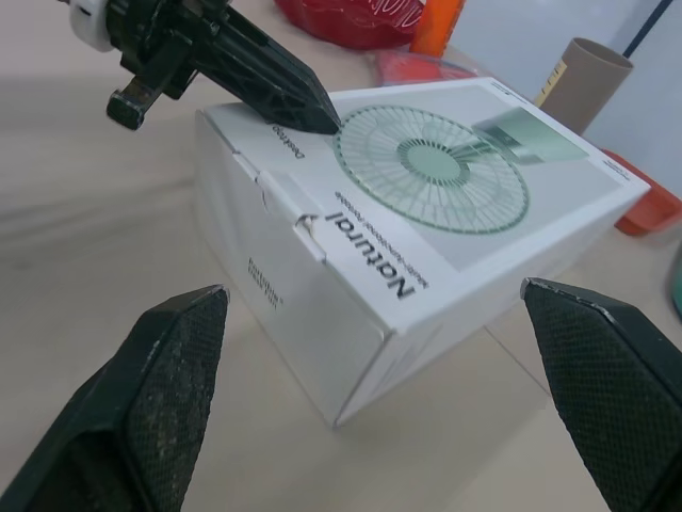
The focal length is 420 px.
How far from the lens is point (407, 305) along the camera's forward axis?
0.149m

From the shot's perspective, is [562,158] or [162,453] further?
[562,158]

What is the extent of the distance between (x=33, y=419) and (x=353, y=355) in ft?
0.428

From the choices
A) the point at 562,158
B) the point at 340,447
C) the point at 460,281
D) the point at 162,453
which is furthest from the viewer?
the point at 562,158

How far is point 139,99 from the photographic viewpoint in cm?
16.2

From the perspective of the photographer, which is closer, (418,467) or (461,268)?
(461,268)

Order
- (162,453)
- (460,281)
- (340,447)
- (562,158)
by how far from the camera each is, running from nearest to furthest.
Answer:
1. (162,453)
2. (460,281)
3. (340,447)
4. (562,158)

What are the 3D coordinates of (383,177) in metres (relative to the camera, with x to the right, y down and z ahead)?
(0.021, -0.039, 0.204)

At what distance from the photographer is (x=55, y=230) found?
22.8 cm

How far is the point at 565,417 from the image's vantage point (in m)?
0.083

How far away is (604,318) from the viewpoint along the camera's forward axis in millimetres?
71

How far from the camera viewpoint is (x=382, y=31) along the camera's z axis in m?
0.501

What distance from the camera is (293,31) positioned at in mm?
516

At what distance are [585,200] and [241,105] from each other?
0.197 metres

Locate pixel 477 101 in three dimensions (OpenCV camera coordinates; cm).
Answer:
(9.7, -11.0, 29.3)

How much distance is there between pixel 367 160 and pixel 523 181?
92 millimetres

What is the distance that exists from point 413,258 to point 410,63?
376 millimetres

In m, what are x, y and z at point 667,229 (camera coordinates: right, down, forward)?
(0.351, -0.030, 0.443)

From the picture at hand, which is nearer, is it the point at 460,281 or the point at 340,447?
the point at 460,281

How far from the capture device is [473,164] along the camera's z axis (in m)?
0.232

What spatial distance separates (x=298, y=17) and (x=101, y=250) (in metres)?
0.407

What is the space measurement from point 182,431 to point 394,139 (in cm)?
19.4

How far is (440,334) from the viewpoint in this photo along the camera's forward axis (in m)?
0.190
